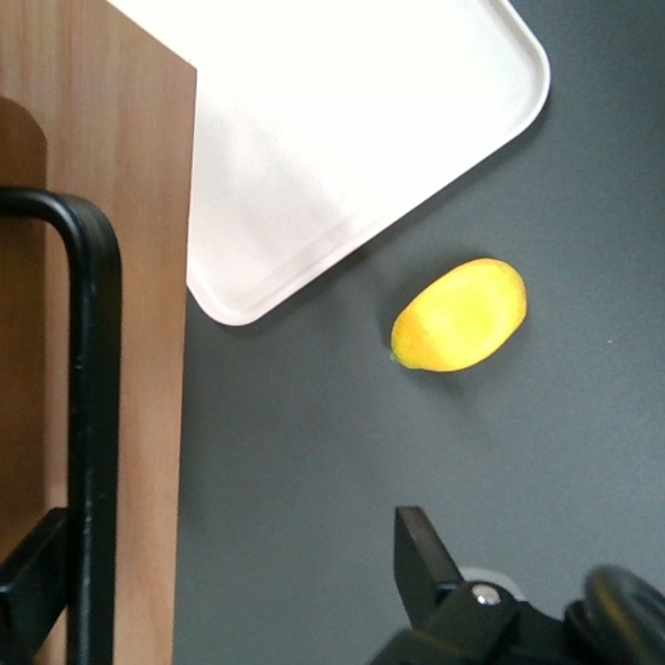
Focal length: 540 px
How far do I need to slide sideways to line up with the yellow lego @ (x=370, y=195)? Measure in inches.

yellow lego not visible

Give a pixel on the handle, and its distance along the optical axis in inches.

(x=93, y=414), 4.8 in

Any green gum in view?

no

